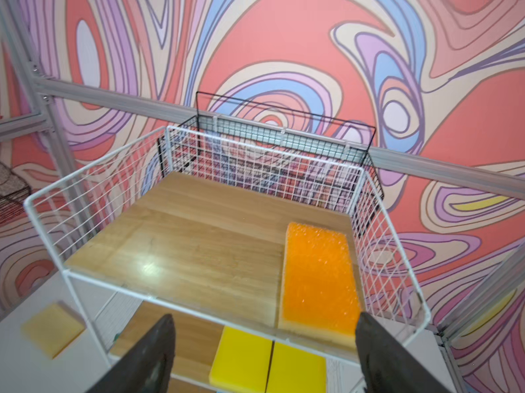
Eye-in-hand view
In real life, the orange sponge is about 11 cm long.
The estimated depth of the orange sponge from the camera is 19 cm.
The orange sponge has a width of 7 cm.
